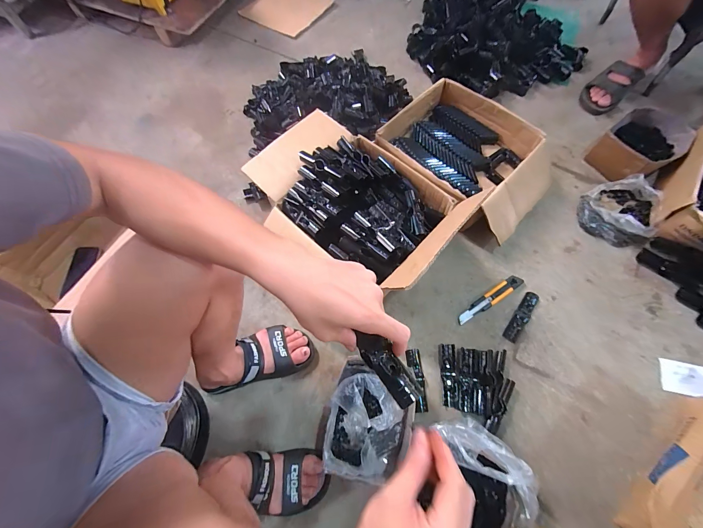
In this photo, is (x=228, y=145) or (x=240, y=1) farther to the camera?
(x=240, y=1)

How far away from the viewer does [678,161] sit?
81.3cm

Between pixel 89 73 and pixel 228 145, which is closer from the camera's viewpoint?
pixel 228 145

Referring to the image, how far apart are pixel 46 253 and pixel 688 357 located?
154.5cm

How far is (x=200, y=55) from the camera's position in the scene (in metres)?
1.149

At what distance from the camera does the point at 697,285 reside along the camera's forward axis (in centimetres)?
73.2

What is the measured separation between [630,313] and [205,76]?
1.455 metres

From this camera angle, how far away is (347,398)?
58.8 cm

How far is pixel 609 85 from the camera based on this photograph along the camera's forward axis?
0.975 m

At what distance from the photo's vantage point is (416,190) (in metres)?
0.781

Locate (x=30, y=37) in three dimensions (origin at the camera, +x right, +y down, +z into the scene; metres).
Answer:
(-1.243, -0.879, 1.229)

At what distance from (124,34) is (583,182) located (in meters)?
1.655

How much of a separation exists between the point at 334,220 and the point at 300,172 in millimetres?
148

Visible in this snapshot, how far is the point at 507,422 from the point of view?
665 mm

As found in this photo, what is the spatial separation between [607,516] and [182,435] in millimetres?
836

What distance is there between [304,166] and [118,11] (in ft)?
3.552

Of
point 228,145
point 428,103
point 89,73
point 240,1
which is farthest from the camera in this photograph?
point 240,1

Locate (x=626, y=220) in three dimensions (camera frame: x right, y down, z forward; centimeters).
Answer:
(67.3, -10.6, 77.6)

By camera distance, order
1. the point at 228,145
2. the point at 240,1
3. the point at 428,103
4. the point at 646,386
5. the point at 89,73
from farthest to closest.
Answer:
the point at 240,1 > the point at 89,73 > the point at 228,145 > the point at 428,103 > the point at 646,386

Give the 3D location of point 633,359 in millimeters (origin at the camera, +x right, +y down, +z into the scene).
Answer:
(619, 209, 696)

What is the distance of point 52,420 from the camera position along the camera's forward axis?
32.7 centimetres

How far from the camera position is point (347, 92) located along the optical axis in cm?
95.9

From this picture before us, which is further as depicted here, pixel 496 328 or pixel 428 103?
pixel 428 103
